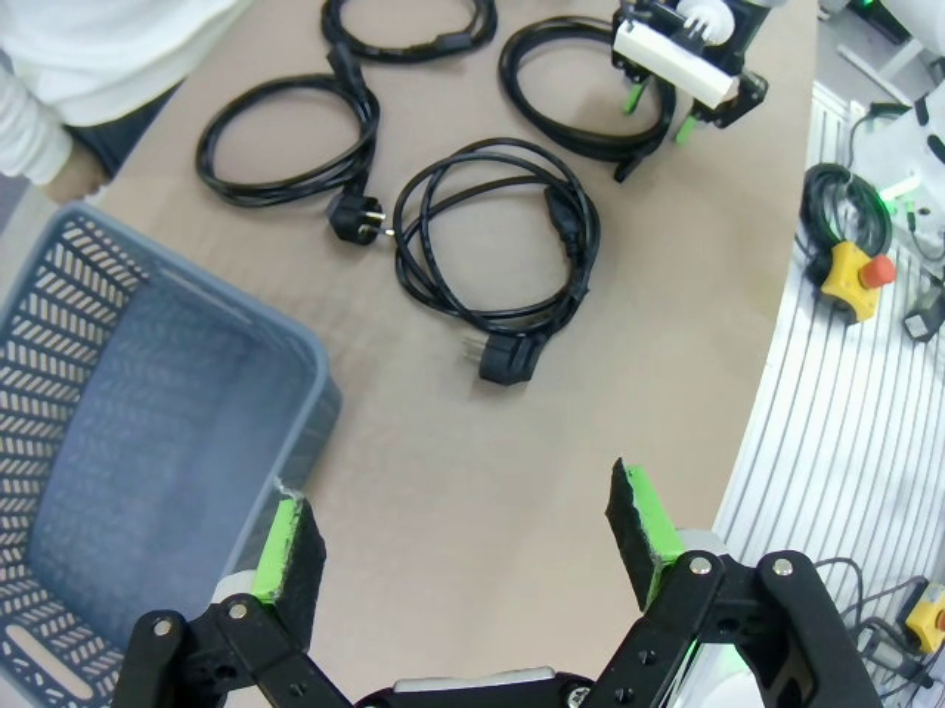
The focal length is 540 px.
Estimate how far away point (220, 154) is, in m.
0.41
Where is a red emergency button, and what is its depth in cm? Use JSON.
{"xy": [877, 273], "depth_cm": 50.7}
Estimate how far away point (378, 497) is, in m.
0.37
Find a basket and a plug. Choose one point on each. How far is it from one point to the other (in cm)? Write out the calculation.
Basket: at (169, 404), depth ≈ 36.5 cm
Plug: at (356, 214), depth ≈ 37.5 cm
Difference in the image plane ≈ 20.4 cm
Depth difference = 37.5 - 36.5 = 1.0 cm
Total distance = sqrt(difference in the image plane^2 + depth difference^2) = sqrt(20.4^2 + 1.0^2) = 20.4 cm
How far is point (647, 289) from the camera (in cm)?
41.8
